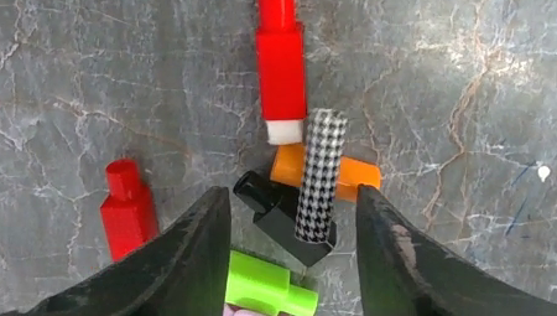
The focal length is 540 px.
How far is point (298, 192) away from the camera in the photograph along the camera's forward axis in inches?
6.24

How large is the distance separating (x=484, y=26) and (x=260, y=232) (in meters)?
0.09

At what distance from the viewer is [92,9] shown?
0.14m

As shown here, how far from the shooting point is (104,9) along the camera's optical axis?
143mm

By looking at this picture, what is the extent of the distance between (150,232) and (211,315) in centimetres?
6.8

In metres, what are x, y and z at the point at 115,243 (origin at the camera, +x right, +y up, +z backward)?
(-0.049, -0.026, -0.165)

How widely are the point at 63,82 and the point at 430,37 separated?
103 millimetres

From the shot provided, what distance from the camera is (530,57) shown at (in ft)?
0.46

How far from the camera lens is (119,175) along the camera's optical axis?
156 mm

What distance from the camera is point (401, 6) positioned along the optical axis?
0.14m

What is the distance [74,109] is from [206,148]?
0.04 meters

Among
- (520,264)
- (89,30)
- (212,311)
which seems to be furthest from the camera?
(520,264)

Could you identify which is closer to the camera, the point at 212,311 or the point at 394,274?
the point at 394,274

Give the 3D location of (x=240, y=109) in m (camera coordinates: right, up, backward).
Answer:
(-0.011, 0.014, -0.154)

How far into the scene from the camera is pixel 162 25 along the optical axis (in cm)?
14.4

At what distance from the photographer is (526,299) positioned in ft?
0.25

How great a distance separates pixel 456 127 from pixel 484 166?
16 millimetres

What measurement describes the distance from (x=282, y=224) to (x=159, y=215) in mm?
43

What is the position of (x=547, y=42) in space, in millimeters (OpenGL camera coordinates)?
(71, 30, -136)

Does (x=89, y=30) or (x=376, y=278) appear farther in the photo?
(x=89, y=30)

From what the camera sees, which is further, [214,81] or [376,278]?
[214,81]

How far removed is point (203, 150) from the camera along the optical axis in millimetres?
161

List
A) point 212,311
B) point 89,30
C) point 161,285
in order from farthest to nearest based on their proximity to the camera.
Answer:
point 89,30, point 212,311, point 161,285
